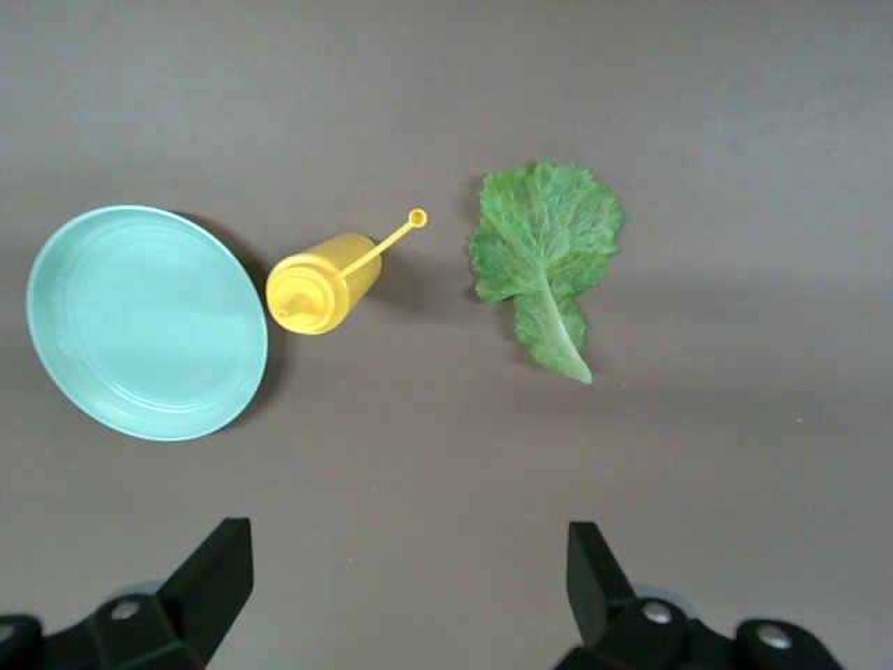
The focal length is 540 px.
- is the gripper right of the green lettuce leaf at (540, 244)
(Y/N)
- N
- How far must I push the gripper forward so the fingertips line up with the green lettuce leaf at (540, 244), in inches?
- 10.2 in
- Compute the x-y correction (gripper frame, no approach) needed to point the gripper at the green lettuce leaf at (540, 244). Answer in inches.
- Right by 3.2 in and up by 4.0 in
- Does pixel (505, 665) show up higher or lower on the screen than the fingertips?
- Lower
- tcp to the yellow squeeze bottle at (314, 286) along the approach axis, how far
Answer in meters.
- 0.139 m
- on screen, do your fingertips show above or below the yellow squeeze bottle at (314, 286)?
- Below
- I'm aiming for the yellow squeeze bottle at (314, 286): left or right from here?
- Left
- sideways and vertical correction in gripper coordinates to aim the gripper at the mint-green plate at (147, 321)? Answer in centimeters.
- Left by 24.3 cm and up by 3.9 cm
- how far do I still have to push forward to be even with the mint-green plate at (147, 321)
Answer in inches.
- 11.8 in
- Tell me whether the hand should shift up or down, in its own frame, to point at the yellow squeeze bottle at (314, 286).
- Up
